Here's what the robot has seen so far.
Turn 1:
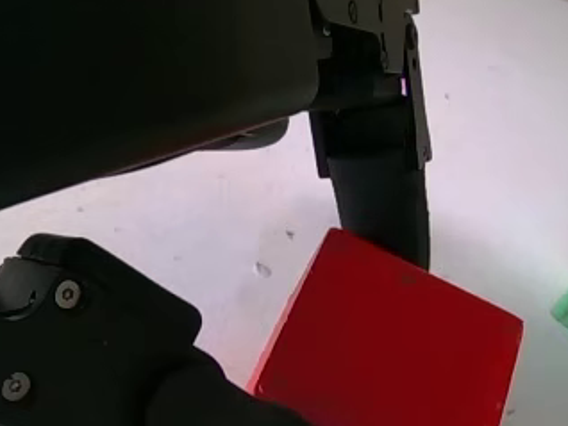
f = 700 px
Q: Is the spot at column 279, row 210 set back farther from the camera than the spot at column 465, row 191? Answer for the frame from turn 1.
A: no
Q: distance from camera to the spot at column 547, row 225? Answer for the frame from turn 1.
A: Approximately 0.297 m.
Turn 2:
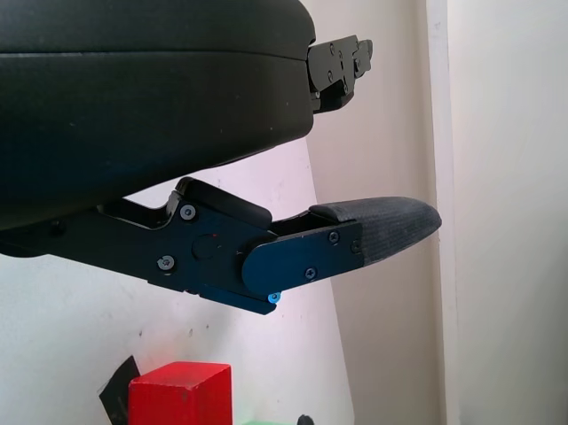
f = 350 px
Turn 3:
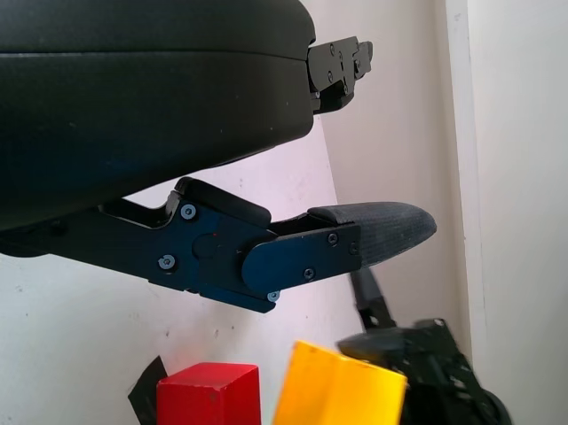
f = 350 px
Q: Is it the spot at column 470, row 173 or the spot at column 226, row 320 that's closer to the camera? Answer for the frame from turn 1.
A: Should be the spot at column 226, row 320.
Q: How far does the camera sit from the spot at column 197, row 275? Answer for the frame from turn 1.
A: Maybe 0.201 m.
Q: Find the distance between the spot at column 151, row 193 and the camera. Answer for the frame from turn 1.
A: Around 0.223 m.
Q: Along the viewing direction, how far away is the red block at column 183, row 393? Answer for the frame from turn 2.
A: 0.124 m from the camera.
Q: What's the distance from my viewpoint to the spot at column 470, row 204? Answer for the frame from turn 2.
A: It's roughly 0.356 m from the lens.
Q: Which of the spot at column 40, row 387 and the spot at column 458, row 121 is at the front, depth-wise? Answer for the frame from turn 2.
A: The closer one is the spot at column 40, row 387.
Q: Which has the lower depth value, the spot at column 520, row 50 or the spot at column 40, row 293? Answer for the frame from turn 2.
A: Looks like the spot at column 40, row 293.
